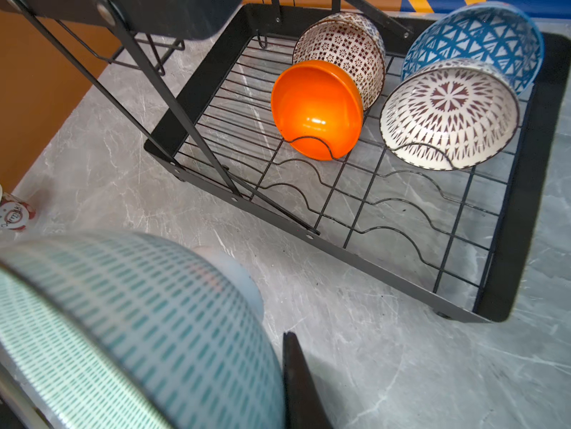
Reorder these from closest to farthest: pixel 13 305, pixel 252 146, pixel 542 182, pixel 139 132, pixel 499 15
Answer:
pixel 13 305
pixel 542 182
pixel 499 15
pixel 252 146
pixel 139 132

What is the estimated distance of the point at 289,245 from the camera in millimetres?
303

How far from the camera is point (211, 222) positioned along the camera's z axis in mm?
333

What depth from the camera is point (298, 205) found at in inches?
12.46

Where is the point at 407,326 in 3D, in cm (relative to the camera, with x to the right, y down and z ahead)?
(12.3, 10.6, 25.5)

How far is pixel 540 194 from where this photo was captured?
202 mm

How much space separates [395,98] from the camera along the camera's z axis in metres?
0.258

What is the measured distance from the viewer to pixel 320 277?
0.934ft

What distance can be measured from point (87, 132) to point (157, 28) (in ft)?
1.627

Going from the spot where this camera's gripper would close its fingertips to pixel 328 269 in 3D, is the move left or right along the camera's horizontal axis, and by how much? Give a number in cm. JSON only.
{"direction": "right", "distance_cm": 5.5}

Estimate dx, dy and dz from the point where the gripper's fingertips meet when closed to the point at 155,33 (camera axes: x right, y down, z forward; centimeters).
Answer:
(-5.1, -12.2, 0.4)

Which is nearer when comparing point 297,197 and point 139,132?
point 297,197

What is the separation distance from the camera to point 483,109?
0.825ft

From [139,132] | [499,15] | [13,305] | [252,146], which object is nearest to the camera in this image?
[13,305]

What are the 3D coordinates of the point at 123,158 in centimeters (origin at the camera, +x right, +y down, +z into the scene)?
(-28.9, -9.3, 40.7)

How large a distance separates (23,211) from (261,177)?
1.349ft

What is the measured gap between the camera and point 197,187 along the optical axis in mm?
336

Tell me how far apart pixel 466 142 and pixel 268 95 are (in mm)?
275

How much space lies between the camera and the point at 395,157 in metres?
0.313

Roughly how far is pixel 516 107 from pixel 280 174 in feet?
0.781

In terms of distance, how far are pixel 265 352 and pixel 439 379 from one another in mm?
250

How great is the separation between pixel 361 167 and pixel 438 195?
0.091 meters

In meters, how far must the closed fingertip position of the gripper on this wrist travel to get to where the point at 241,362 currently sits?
0.042

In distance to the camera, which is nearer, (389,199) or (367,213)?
(389,199)

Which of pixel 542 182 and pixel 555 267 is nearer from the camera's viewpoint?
pixel 542 182

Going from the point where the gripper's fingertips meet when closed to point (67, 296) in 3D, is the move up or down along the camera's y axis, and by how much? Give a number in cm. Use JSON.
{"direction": "up", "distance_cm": 3.4}

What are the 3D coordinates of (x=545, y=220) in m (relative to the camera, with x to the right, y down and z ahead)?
(0.267, 0.005, 0.264)
